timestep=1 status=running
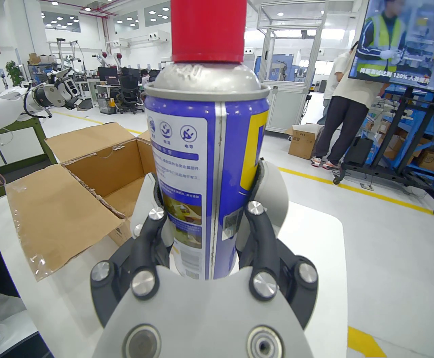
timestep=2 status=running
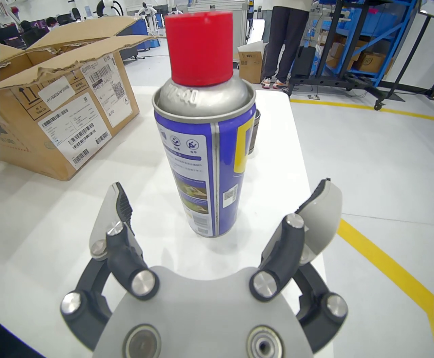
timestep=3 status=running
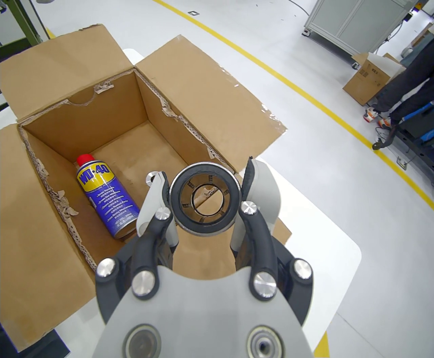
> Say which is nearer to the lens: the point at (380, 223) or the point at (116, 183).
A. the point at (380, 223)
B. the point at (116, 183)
B
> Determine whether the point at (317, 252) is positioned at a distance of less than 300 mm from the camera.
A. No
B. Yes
A
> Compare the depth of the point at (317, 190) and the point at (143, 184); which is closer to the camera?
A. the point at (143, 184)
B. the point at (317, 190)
A
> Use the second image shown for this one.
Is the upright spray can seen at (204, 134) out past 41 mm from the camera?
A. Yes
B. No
A
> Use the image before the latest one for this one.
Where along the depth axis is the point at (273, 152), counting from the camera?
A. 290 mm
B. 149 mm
A
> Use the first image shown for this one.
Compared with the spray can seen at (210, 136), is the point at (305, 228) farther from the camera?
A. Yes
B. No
A
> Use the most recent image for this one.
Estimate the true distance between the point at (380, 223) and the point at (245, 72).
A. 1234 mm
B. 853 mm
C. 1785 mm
C
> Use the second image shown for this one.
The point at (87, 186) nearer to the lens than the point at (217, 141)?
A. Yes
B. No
B
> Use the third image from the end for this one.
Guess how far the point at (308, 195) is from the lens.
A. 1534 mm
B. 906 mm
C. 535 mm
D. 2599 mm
A
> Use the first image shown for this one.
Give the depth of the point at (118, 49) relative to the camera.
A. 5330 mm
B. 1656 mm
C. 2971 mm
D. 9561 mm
A
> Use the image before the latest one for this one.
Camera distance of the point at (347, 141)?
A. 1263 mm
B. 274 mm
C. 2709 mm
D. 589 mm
A
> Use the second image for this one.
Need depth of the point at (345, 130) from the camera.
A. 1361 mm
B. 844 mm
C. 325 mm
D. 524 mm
A
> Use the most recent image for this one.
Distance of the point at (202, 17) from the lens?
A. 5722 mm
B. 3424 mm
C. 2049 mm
C
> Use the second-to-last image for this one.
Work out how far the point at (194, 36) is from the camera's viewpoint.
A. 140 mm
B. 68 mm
B
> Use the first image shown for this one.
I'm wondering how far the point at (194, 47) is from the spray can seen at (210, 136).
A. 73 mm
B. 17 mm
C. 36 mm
C
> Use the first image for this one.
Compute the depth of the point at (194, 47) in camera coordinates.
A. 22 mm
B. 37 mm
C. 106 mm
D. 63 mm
D
